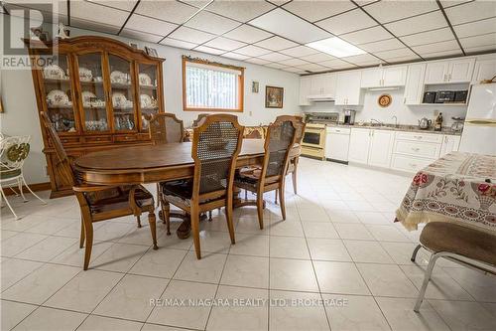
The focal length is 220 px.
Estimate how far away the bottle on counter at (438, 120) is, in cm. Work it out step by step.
Edge pixels: (440, 112), (437, 131)
True size ≈ 37.1 cm
Apparent size = √((440 - 437)² + (131 - 112)²) = 19 px
Distance from the camera = focal length × true size / apparent size = 220 × 37.1 / 19 = 429.6 cm
